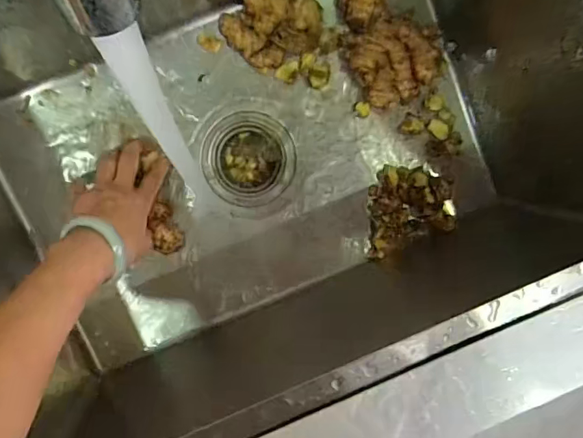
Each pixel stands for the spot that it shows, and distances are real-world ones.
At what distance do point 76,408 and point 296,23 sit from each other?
48.0 cm

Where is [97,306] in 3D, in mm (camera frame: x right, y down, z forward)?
(-228, 102, 564)

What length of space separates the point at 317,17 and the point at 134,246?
0.321m

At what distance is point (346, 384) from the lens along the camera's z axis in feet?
1.289

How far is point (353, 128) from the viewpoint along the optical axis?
57.7 centimetres

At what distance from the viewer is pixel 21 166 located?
539 millimetres

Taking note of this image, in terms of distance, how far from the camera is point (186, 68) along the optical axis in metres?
0.544

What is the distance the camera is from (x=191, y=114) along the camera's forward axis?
0.565m

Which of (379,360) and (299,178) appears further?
(299,178)

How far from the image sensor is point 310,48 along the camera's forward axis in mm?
555

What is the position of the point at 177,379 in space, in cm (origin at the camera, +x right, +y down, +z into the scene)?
(-13.5, 19.0, 56.9)

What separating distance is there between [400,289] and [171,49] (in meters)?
0.384

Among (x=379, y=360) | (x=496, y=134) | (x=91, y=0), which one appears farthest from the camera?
(x=496, y=134)

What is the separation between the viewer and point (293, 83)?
56.3 cm

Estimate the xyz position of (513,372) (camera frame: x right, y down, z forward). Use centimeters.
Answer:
(18.6, 12.8, 41.1)

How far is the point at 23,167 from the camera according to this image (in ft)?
1.769

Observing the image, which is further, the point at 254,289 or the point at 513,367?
the point at 254,289

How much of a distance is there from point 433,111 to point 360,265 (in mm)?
202

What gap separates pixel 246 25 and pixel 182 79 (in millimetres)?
93

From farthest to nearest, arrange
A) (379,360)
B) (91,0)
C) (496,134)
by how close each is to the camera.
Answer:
1. (496,134)
2. (379,360)
3. (91,0)

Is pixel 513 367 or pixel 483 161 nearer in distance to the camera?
pixel 513 367

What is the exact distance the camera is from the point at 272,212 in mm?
589

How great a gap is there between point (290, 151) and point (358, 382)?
0.946ft
